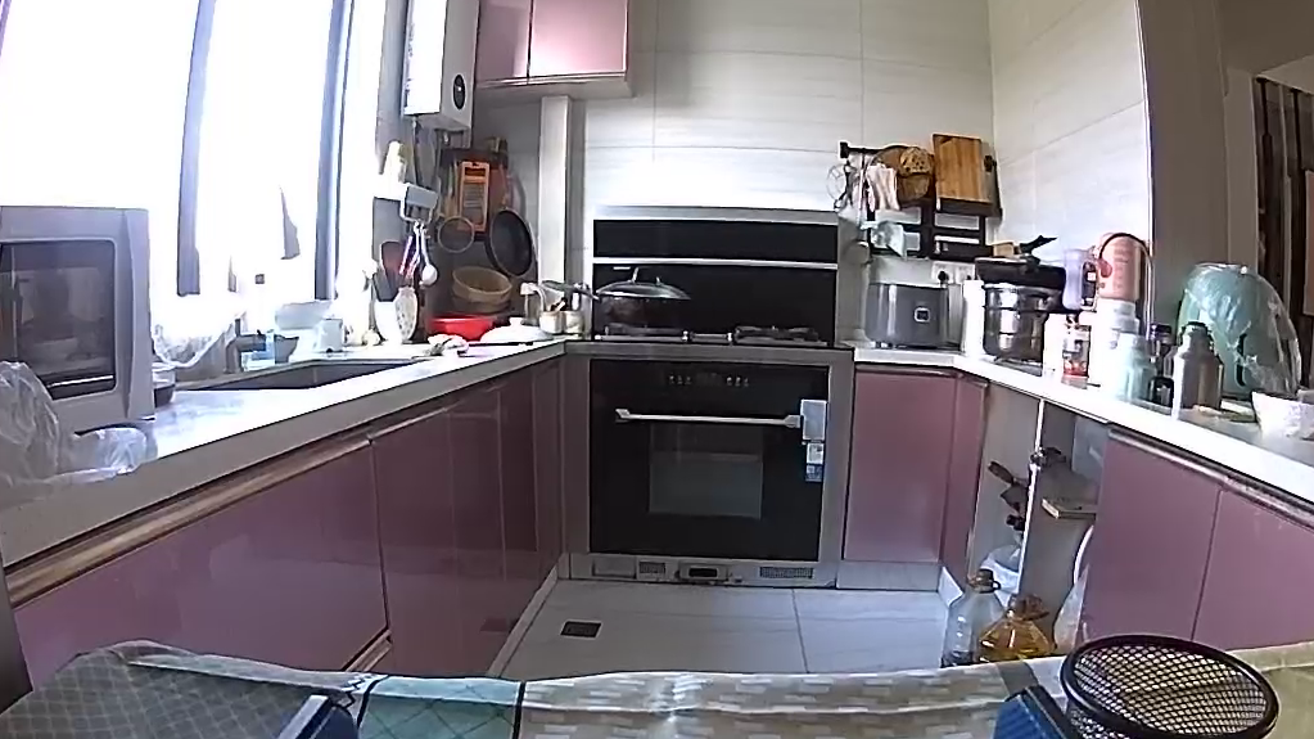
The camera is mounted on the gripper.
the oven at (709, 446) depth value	2.49 m.
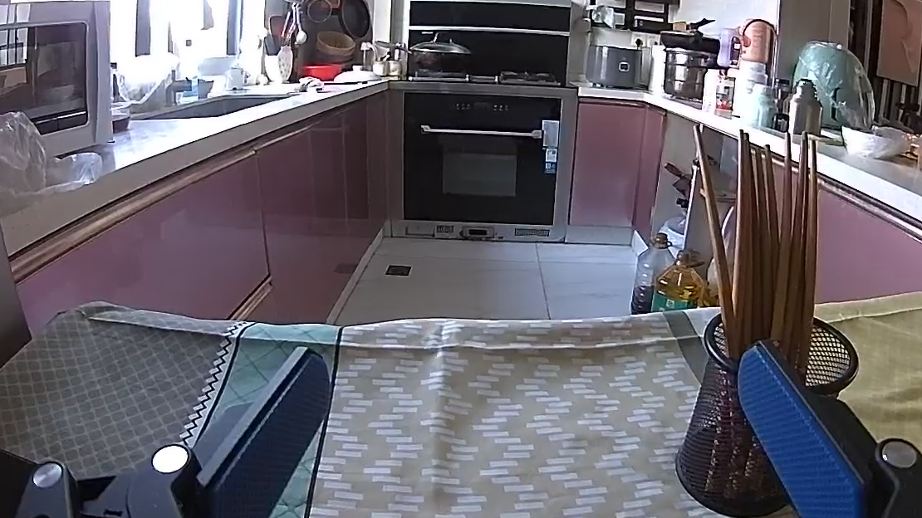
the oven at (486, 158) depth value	2.46 m.
